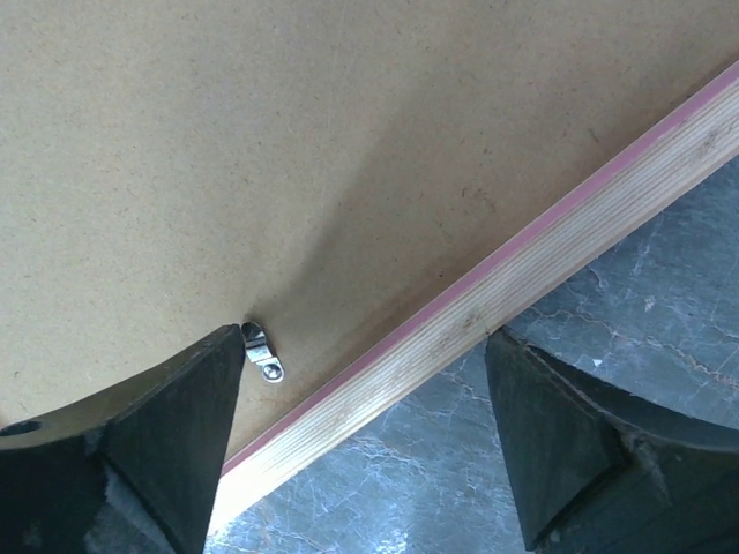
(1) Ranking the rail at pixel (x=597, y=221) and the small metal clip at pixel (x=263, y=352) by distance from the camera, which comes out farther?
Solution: the small metal clip
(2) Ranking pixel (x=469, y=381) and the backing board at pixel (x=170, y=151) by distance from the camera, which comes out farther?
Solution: pixel (x=469, y=381)
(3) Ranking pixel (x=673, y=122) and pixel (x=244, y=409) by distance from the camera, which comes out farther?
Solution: pixel (x=244, y=409)
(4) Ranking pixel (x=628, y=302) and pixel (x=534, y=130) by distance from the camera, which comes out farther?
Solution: pixel (x=628, y=302)
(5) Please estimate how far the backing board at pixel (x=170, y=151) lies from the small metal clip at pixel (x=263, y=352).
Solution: around 6.7 centimetres
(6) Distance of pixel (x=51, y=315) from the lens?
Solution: around 16.3 centimetres
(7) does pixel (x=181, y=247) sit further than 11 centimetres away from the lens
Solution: yes
